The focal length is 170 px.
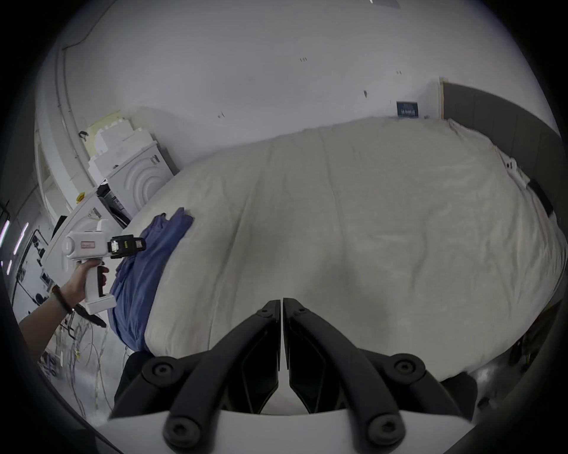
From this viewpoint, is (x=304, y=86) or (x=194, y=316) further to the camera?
(x=304, y=86)

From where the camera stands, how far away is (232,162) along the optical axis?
768mm

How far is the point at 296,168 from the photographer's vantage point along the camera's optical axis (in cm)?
51.2

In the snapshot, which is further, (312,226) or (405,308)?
(312,226)

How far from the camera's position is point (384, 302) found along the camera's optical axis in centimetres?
18.9

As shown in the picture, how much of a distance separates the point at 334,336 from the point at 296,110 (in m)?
1.179

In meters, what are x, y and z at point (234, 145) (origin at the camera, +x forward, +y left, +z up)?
(1.132, 0.370, 0.616)

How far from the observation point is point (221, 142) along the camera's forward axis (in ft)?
3.669

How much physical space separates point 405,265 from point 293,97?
3.622 ft

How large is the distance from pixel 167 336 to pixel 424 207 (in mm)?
571

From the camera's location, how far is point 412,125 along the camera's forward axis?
0.606 meters

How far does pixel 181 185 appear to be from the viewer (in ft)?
2.551

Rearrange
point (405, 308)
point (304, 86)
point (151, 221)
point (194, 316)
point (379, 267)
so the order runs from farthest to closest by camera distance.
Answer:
point (304, 86)
point (151, 221)
point (194, 316)
point (379, 267)
point (405, 308)

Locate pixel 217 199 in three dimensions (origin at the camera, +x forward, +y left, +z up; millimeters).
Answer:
(514, 214, 90)

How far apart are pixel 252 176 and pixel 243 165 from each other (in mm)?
163

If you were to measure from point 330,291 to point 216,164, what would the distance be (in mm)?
879

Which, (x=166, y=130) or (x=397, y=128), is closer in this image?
(x=397, y=128)

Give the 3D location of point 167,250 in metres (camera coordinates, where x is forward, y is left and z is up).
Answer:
(0.388, 0.319, -0.064)

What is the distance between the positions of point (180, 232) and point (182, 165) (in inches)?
47.67

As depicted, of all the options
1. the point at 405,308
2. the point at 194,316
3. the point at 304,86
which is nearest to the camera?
the point at 405,308

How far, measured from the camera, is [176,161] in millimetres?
1254

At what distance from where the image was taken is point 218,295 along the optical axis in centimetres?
26.8

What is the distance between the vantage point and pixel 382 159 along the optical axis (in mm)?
431
